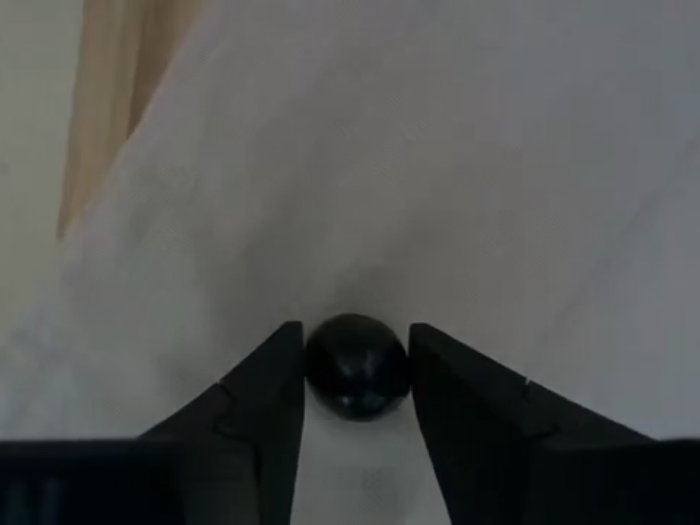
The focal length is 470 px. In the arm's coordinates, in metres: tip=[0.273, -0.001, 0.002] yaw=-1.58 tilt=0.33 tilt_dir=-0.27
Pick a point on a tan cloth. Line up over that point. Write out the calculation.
Tan cloth: pixel (479, 166)
Going straight down, the gripper lands at: (359, 349)
Error right in the image ≈ 0.030 m
Error up in the image ≈ 0.043 m
Image right, in the arm's axes = (cos(yaw), sin(yaw)) = (cos(-1.58), sin(-1.58)) = (-0.009, -1.000)
Image up, in the arm's axes = (-sin(yaw), cos(yaw)) = (1.000, -0.009)
Move = error right * image right + error up * image up = 0.030 * (-0.009, -1.000) + 0.043 * (1.000, -0.009) = (0.043, -0.030) m
New position = tip + move = (0.273, -0.001) + (0.043, -0.030) = (0.316, -0.031) m
Distance to move = sqrt(0.043^2 + (-0.030)^2) = 0.052 m
Lined up before moving (within 0.02 m)? 0.052 >= 0.02, so no
